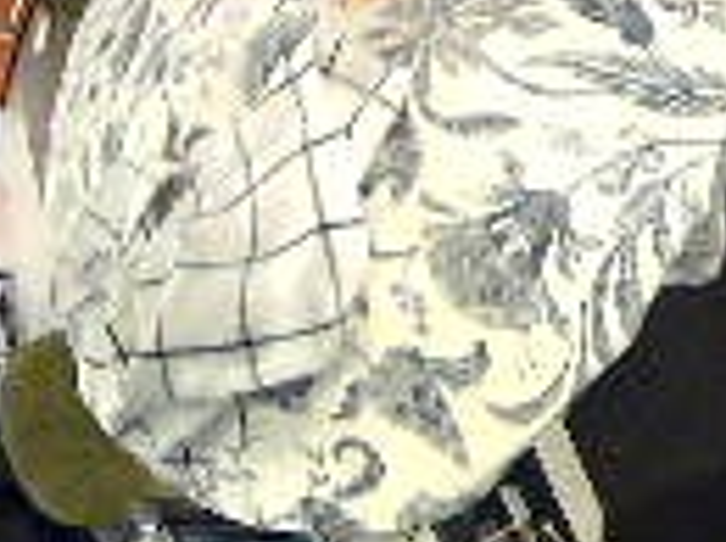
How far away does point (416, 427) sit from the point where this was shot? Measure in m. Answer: Close to 0.263 metres.
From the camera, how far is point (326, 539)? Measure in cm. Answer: That's 38.8 centimetres.
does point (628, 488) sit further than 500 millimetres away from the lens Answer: yep
